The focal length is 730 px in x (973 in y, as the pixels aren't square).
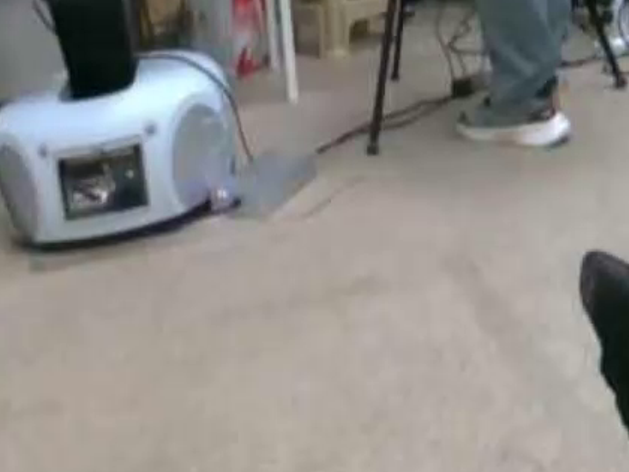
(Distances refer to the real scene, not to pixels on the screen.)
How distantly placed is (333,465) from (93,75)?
2.780ft

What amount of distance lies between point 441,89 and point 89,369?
1303 millimetres

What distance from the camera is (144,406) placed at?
86.5cm

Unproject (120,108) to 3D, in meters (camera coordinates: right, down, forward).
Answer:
(-0.353, -0.174, 1.290)

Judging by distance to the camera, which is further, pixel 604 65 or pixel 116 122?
pixel 604 65

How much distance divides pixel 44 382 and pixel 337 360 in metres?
0.389

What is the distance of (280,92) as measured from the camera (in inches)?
87.48

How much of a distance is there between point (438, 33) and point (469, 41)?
145 millimetres

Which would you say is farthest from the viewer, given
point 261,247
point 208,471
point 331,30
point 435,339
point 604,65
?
point 331,30

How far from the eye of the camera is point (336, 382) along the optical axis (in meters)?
0.878

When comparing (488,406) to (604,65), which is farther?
(604,65)

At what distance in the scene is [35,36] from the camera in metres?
2.331

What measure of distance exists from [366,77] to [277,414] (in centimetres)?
151.0

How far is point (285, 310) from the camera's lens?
105.1 centimetres

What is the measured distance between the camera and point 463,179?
1.438 metres

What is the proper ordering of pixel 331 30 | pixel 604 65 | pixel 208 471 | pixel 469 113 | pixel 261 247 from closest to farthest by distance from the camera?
pixel 208 471 → pixel 261 247 → pixel 469 113 → pixel 604 65 → pixel 331 30

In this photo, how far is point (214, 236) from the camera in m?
1.327

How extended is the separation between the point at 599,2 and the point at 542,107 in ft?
2.376

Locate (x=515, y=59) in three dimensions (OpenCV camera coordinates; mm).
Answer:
(390, -263, 1543)

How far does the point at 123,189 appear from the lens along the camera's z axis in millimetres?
1317

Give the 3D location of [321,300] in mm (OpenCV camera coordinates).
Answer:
(6, 70, 1069)

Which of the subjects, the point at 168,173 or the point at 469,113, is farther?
the point at 469,113

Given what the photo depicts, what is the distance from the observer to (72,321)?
3.563ft
